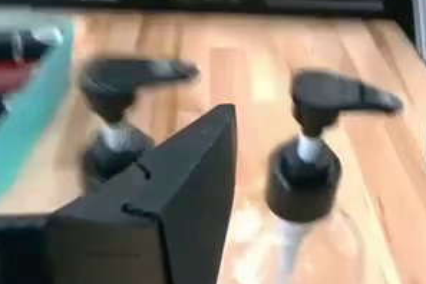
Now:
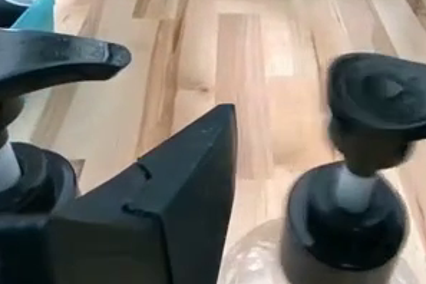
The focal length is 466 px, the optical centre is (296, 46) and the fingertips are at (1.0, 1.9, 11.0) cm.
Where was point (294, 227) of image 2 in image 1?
[275, 176]
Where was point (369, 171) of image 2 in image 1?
[315, 132]
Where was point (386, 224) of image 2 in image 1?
[328, 168]
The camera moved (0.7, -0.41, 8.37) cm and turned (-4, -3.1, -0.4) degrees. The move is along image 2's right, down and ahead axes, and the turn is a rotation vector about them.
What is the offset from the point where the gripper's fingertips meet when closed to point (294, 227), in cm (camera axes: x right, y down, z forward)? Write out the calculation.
In image 1: (275, 176)
Lens distortion: small
Without the rotation = (275, 176) rotated by (4, 3.1, 0.4) degrees = (300, 141)
Disparity in y = 141 − 227 = -86 px
Pixels from centre = 141 − 46 = 95 px
Depth = (focal length × move down − pixels from centre × move ahead) ÷ disparity = (466 × (-0.41) − 95 × 8.37) ÷ (-86) = (-191.06 − 795.15) ÷ (-86) = -986.21 ÷ (-86) = 11.5 cm
Right of the camera = (x − centre x) × depth ÷ focal length = (294 − 296) × 11.5 ÷ 466 = 0.0 cm
Down from the camera = (y − centre y) × depth ÷ focal length = (227 − 46) × 11.5 ÷ 466 = 4.5 cm
From the fingertips = (right, down, depth) − fingertips = (0.0, 4.5, 11.5) − (1.0, 1.9, 11.0) = (-1.0, 2.6, 0.5) cm
Between the fingers? no
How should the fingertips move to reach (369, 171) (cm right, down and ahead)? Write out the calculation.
In image 1: (315, 132)
Lens distortion: small
Without the rotation = (315, 132) rotated by (4, 3.1, 0.4) degrees = (340, 99)
Disparity in y = 99 − 171 = -72 px
Pixels from centre = 99 − 46 = 53 px
Depth = (focal length × move down − pixels from centre × move ahead) ÷ disparity = (466 × (-0.41) − 53 × 8.37) ÷ (-72) = (-191.06 − 443.61) ÷ (-72) = -634.67 ÷ (-72) = 8.8 cm
Right of the camera = (x − centre x) × depth ÷ focal length = (369 − 296) × 8.8 ÷ 466 = 1.4 cm
Down from the camera = (y − centre y) × depth ÷ focal length = (171 − 46) × 8.8 ÷ 466 = 2.4 cm
From the fingertips = (right, down, depth) − fingertips = (1.4, 2.4, 8.8) − (1.0, 1.9, 11.0) = (0.4, 0.5, -2.2) cm
Between the fingers? yes
